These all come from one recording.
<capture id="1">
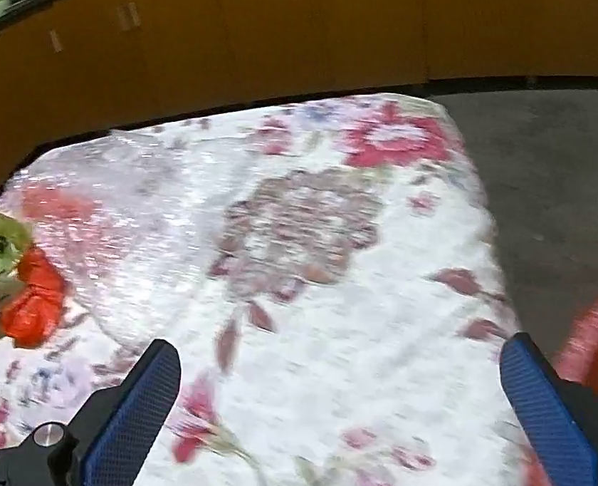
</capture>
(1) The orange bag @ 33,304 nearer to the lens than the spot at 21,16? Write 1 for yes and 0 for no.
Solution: 1
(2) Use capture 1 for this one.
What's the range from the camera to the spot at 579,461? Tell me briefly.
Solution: I'd estimate 2.5 inches.
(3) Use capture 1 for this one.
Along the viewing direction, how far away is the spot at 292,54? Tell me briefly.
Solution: The spot at 292,54 sits about 61.9 inches away.
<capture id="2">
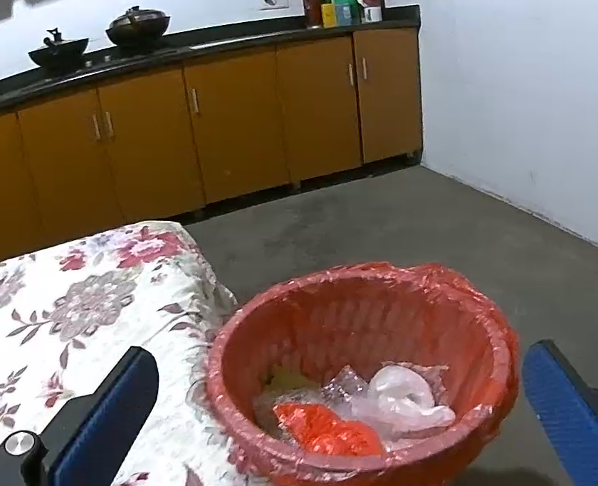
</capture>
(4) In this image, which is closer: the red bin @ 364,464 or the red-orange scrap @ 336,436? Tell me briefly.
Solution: The red bin is in front.
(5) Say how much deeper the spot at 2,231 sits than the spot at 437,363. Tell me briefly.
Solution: 46.3 inches farther.
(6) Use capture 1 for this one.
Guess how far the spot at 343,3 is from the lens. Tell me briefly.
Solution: 56.1 inches, roughly.
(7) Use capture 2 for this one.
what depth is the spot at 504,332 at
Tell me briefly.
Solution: Maybe 15.0 inches.
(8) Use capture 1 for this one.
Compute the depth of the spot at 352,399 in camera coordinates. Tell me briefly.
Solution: It's roughly 8.2 inches from the lens.
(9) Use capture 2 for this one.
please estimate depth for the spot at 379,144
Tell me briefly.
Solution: 86.0 inches from the camera.
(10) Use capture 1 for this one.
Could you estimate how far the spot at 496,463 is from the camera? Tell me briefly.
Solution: 6.4 inches.
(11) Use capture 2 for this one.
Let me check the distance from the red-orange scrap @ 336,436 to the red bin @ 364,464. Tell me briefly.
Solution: It's about 5.7 inches.
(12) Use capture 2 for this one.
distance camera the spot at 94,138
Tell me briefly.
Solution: 66.4 inches from the camera.
